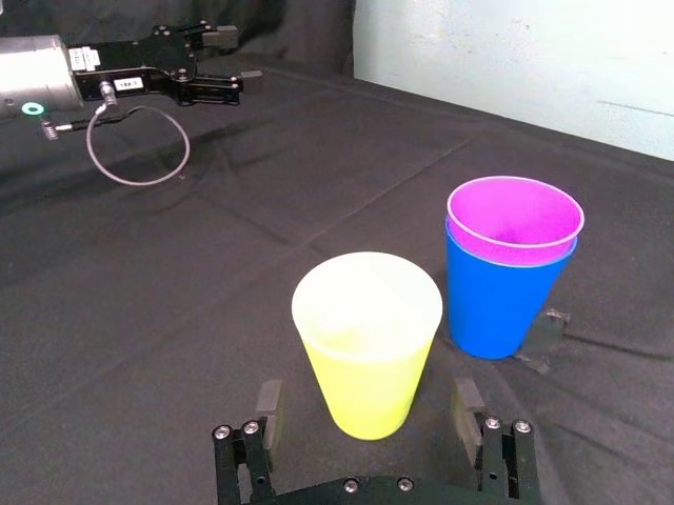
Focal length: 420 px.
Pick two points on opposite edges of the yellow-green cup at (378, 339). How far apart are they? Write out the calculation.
Real size ~ 5.8 cm
Opposite edges: (311, 366), (442, 314)
Size in pixels = sqrt((442 - 311)**2 + (366 - 314)**2) = 141 px
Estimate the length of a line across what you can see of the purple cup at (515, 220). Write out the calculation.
Real size ~ 6.2 cm
Opposite edges: (448, 220), (583, 220)
Size in pixels = 583 - 448 = 135 px
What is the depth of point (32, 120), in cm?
60.4
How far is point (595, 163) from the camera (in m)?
0.417
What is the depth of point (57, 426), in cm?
23.0
